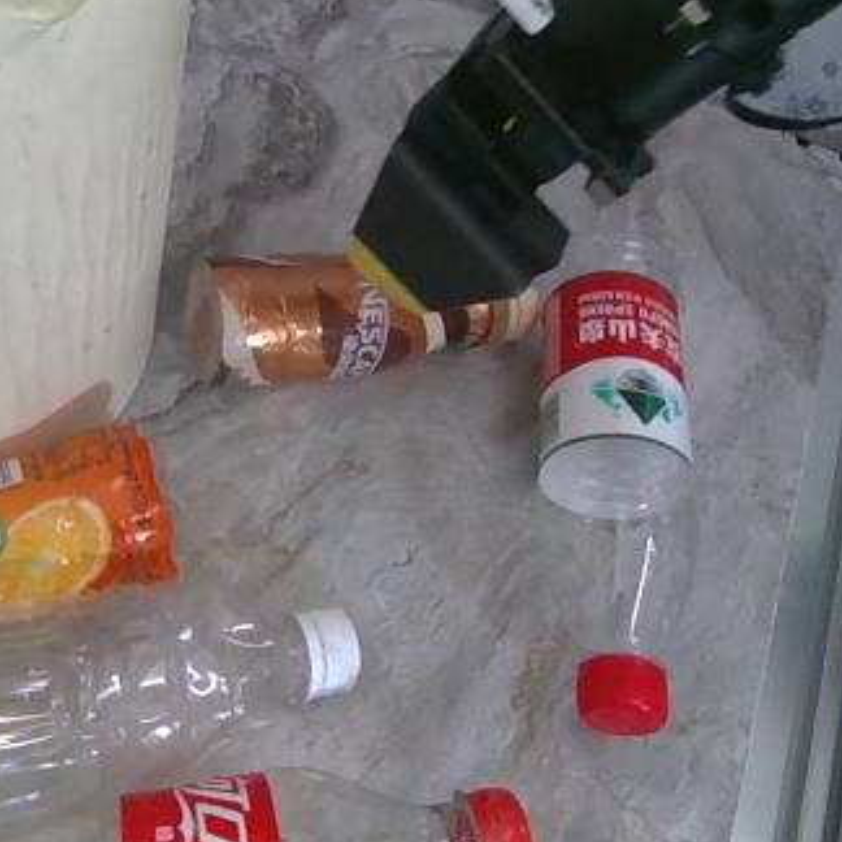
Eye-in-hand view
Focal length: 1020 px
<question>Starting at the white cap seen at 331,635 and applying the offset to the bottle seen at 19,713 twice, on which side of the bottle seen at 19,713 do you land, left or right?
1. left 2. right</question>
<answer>1. left</answer>
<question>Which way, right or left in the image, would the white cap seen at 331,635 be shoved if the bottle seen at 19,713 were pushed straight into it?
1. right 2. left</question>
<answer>1. right</answer>
